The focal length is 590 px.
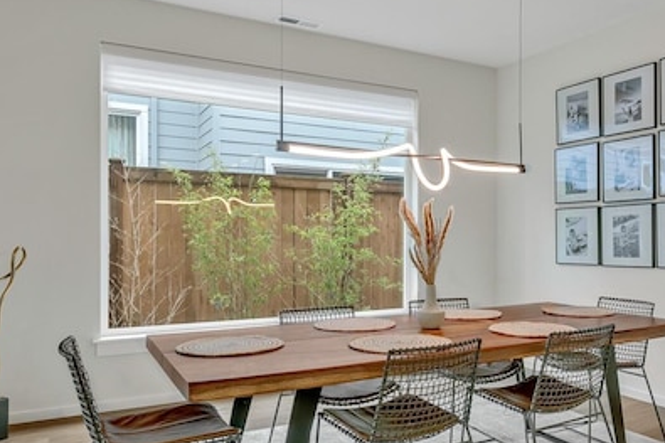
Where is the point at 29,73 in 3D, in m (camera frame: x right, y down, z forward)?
(-1.82, -0.89, 3.85)

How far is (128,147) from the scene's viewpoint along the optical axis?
13.8ft

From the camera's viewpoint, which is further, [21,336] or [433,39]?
[433,39]

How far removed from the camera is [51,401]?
3827 millimetres

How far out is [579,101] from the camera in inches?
177

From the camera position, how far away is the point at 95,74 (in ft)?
13.1

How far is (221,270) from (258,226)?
16.9 inches

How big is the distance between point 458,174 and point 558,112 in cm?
100

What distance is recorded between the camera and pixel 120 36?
4.07m

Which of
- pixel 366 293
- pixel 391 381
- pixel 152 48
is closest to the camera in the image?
pixel 391 381

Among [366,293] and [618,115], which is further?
[366,293]

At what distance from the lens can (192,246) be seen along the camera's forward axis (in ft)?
14.4

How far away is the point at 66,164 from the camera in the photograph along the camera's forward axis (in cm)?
392

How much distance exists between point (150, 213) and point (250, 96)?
110 cm

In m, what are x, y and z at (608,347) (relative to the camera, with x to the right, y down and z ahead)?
(1.27, 0.58, 2.58)

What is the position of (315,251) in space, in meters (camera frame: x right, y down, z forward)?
(-0.13, 0.25, 4.76)

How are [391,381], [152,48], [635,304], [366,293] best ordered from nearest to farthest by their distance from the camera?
[391,381] < [635,304] < [152,48] < [366,293]

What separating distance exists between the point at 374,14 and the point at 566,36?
1.55 meters

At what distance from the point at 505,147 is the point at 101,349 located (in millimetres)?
3672

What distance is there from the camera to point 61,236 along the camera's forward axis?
3890 millimetres

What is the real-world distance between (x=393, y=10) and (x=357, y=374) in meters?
2.88

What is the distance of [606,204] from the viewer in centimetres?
424

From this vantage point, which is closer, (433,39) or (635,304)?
(635,304)
